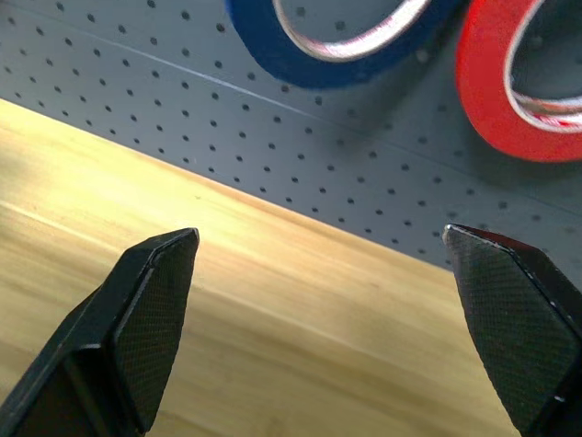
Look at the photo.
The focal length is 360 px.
<question>How far from the camera would you say the surface at (x=527, y=378) is?
1) 6.7 cm
2) 14.1 cm</question>
<answer>1</answer>
<question>In this picture, how far from the camera is the surface at (x=331, y=14)?
1) 6.7 cm
2) 11.6 cm
3) 20.1 cm
4) 34.7 cm</question>
<answer>3</answer>
<question>How far back from the lens is the surface at (x=490, y=212)?
1) 17.4 cm
2) 27.9 cm</question>
<answer>2</answer>
<question>Which is farther away in this picture, the surface at (x=256, y=244) or the surface at (x=396, y=120)?
1) the surface at (x=396, y=120)
2) the surface at (x=256, y=244)</question>
<answer>2</answer>
<question>Compute the depth of the surface at (x=483, y=273) in camera coordinates.
1) 4.2 cm
2) 8.4 cm</question>
<answer>2</answer>
<question>Quick check: how far is the surface at (x=483, y=273) from the surface at (x=490, y=212)?
1) 22.6 cm
2) 48.4 cm</question>
<answer>1</answer>
